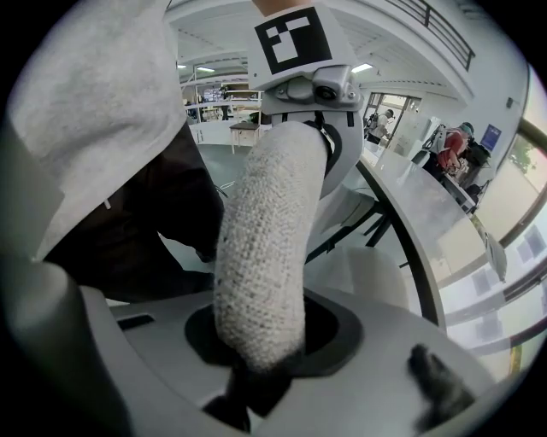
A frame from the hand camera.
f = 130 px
How far back from the lens is the spot at pixel 256,117? Measure in metres.
Relative to the camera, the spot at pixel 256,117 sits at a depth of 1.85 m.
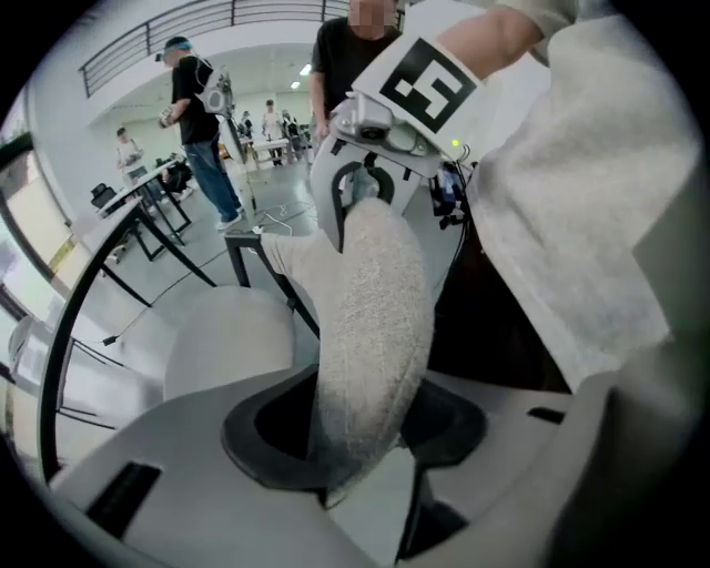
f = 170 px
How far back from the lens is the spot at pixel 245,215? Measure in metres.
Relative to the camera, the spot at pixel 245,215 sits at a depth of 1.58 m.
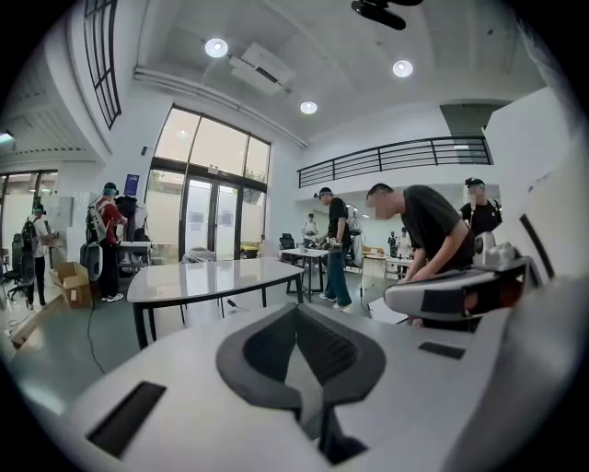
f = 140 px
How far back from the lens is the spot at pixel 239,187? Measure in metres.
Relative to the camera, the spot at pixel 239,187 sits at a depth of 4.11 m.
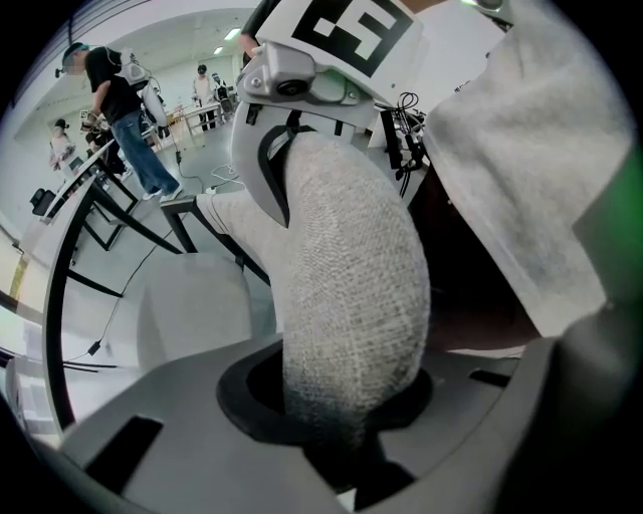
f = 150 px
How far back from the lens is the spot at pixel 195,223? Measure in metres.
Relative to the camera, the spot at pixel 195,223 sits at a depth of 1.01 m.
